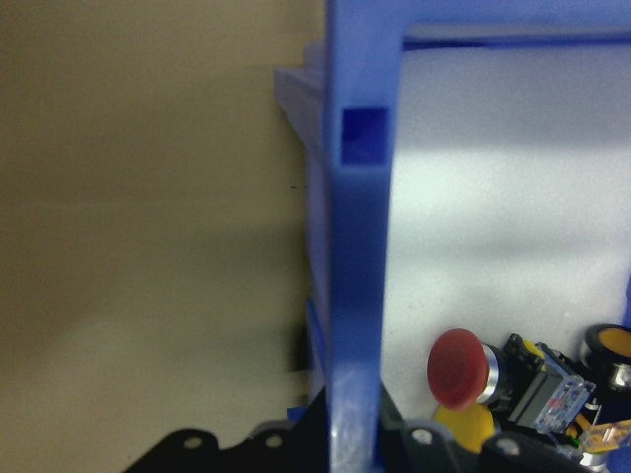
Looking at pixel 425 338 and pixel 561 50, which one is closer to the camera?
pixel 561 50

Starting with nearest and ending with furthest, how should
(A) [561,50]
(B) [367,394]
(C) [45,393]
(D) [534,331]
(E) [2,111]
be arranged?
(B) [367,394], (E) [2,111], (A) [561,50], (C) [45,393], (D) [534,331]

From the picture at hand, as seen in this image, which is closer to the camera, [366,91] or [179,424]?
[366,91]

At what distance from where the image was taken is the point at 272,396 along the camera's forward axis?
0.24 m

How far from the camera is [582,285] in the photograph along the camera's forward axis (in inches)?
9.50

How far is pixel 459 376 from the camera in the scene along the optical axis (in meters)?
0.22

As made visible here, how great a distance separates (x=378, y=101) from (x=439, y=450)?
0.265 ft

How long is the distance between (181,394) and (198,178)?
0.11m

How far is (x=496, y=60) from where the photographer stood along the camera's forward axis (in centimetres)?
19.5

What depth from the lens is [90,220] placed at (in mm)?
197

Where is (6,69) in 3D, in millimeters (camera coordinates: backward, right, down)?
(-173, -119, -63)

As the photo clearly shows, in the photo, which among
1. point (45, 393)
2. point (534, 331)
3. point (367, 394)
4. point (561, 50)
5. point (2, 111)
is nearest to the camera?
point (367, 394)

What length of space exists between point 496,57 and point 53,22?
17.7 cm

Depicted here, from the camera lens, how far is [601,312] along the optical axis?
0.25 metres

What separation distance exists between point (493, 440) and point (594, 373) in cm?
16.1

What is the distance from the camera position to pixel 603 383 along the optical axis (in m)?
0.23

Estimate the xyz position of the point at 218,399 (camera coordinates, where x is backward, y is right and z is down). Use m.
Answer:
(-0.238, -0.053, 0.086)

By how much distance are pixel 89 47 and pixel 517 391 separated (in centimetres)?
24.1

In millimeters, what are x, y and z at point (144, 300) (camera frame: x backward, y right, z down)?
(-213, -82, 30)

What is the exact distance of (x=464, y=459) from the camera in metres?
0.11

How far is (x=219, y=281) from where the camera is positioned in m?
0.22

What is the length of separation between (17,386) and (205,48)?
0.18 m

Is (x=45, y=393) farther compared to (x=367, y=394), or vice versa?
(x=45, y=393)
